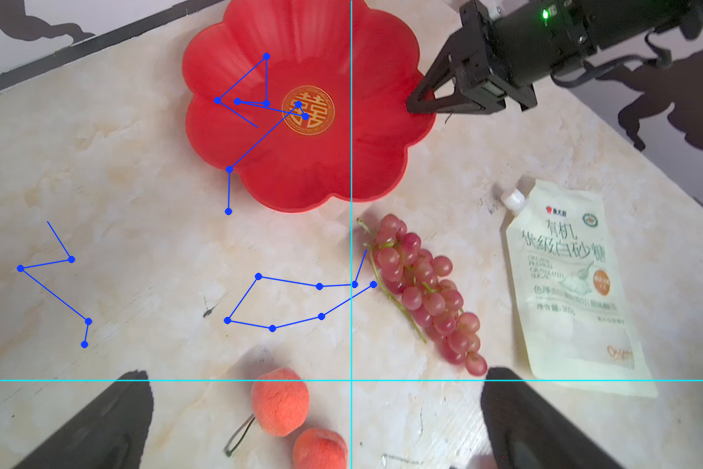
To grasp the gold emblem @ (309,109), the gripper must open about 6.1 cm.
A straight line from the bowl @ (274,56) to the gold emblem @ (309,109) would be 7.4 cm long.
